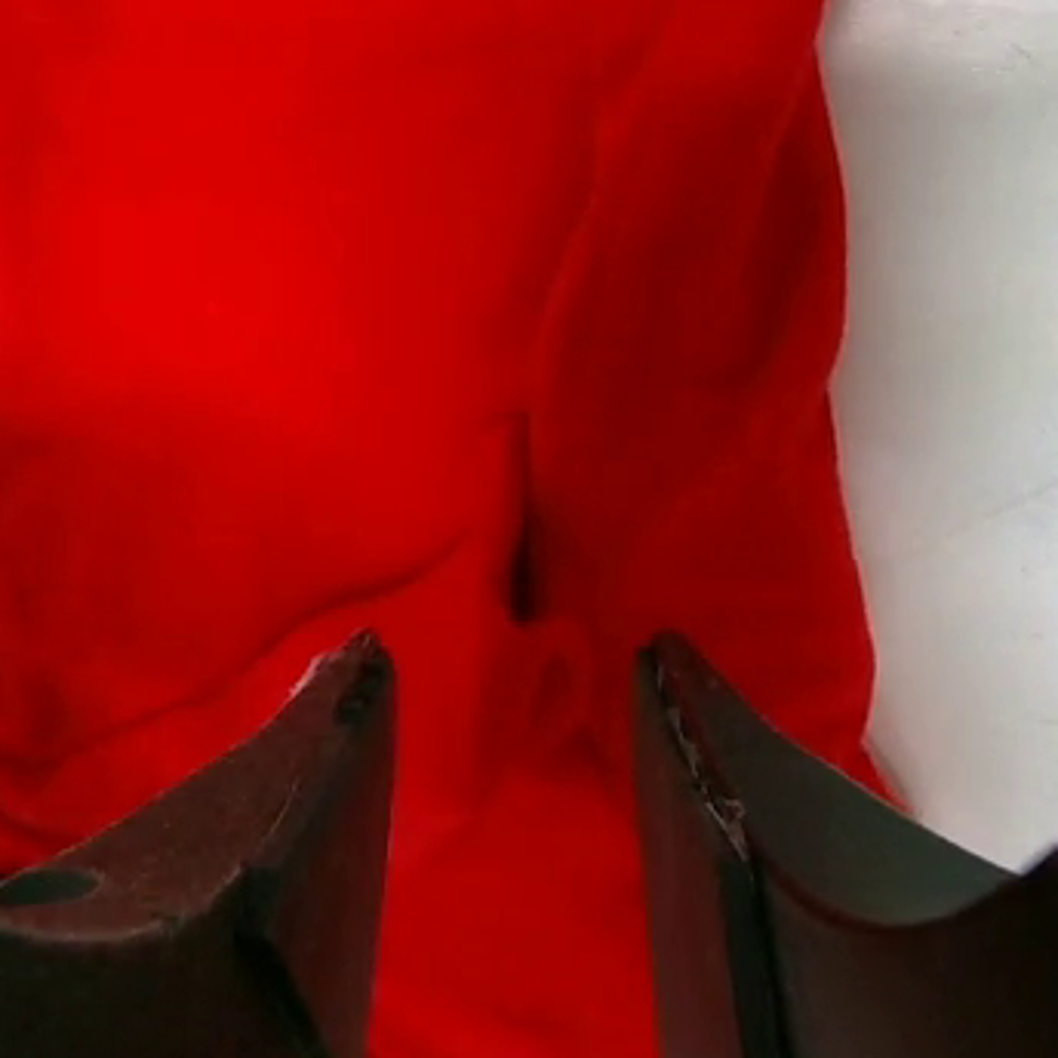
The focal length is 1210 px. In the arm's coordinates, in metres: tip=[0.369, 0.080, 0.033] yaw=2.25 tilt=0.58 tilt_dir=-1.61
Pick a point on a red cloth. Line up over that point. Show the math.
Red cloth: at (167, 207)
Spot straight below the gripper: (603, 540)
Offset right in the image ≈ -0.081 m
Offset up in the image ≈ 0.038 m
Image right, in the arm's axes = (cos(yaw), sin(yaw)) = (cos(2.25), sin(2.25)) = (-0.628, 0.778)
Image up, in the arm's axes = (-sin(yaw), cos(yaw)) = (-0.778, -0.628)
Move = offset right * image right + offset up * image up = -0.081 * (-0.628, 0.778) + 0.038 * (-0.778, -0.628) = (0.021, -0.087) m
Goal = tip + move = (0.369, 0.080) + (0.021, -0.087) = (0.390, -0.007) m
Length of the move = sqrt(0.021^2 + (-0.087)^2) = 0.089 m
Lined up before the move (within 0.02 m)? 0.089 >= 0.02, so no
